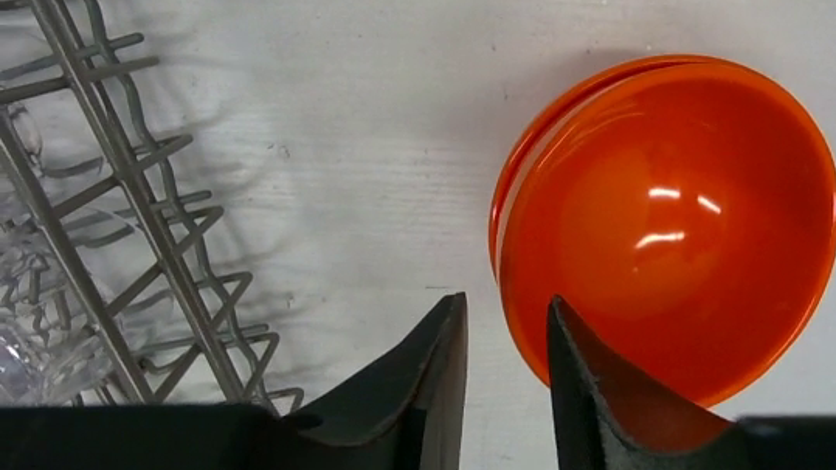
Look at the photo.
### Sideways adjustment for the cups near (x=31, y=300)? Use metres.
left 0.143

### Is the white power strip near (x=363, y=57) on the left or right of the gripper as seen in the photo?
Not visible

